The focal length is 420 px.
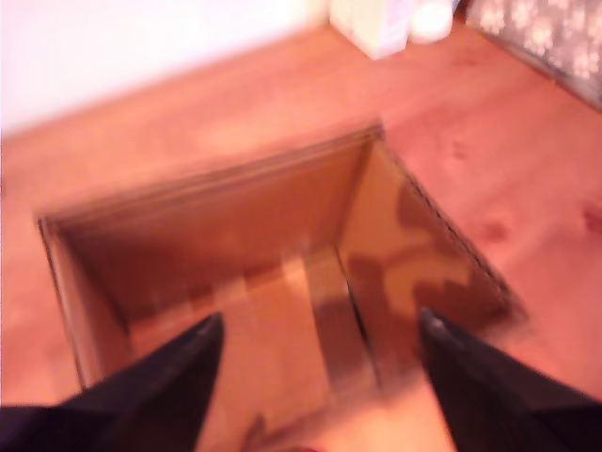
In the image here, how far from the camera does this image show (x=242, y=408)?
27.3 centimetres

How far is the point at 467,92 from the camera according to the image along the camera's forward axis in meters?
0.488

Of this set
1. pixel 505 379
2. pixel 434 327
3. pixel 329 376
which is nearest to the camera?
pixel 505 379

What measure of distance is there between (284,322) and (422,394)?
110mm

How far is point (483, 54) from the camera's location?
0.531m

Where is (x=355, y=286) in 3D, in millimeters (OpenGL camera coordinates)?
(39, -44, -324)

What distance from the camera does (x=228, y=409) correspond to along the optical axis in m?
0.272

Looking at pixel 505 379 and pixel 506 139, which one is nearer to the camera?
pixel 505 379

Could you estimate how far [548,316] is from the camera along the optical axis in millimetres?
342

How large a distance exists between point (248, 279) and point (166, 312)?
63 millimetres

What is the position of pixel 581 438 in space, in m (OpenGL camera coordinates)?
(0.040, -0.030, -0.060)

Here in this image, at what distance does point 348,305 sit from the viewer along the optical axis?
0.323m

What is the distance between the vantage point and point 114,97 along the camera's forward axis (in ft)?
1.450

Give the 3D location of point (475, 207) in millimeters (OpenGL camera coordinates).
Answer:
(160, 21, -397)

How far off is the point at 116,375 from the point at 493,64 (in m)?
0.560

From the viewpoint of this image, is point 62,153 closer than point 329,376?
No

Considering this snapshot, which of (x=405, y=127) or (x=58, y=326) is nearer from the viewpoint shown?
(x=58, y=326)

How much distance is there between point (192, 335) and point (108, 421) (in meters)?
0.040

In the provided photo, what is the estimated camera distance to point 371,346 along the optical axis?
0.306 meters

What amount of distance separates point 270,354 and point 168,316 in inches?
3.10

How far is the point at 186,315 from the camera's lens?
0.309 metres

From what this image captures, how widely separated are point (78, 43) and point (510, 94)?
0.457 meters

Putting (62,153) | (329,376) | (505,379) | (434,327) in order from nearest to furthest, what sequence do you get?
(505,379)
(434,327)
(329,376)
(62,153)
